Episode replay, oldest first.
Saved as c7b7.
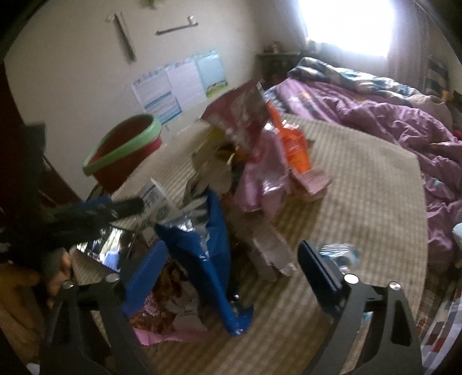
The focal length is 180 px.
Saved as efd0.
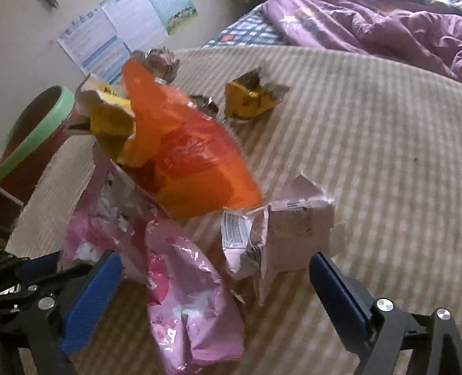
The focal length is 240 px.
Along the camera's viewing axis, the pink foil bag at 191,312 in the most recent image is 4 inches out.
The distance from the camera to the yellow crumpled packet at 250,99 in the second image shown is 8 inches.
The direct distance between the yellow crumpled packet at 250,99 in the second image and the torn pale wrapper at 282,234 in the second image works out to 5 inches.
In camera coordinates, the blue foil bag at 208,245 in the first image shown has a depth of 5 inches.
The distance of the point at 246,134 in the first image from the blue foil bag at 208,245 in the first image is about 4 inches.
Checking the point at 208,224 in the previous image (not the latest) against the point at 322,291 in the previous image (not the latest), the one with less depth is the point at 322,291 in the previous image (not the latest).
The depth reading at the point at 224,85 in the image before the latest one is 77 inches.
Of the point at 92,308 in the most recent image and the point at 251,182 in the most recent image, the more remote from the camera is the point at 251,182 in the most recent image.
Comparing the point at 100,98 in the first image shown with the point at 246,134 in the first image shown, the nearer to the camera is the point at 246,134 in the first image shown.
